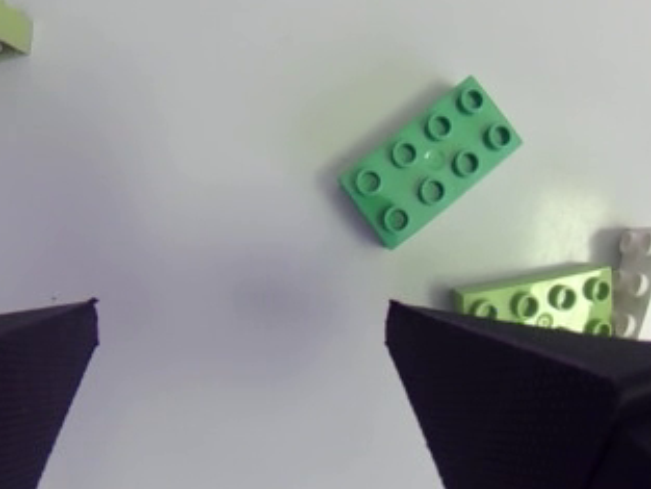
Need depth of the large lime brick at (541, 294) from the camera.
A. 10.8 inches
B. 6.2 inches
B
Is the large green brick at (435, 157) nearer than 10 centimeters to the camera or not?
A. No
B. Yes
A
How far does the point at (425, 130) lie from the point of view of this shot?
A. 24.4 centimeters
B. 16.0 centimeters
B
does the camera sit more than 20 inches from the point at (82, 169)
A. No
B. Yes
A
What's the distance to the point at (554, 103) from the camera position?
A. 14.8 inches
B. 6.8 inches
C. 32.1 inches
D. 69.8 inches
B
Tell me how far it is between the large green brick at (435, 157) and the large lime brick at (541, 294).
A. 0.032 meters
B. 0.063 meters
B
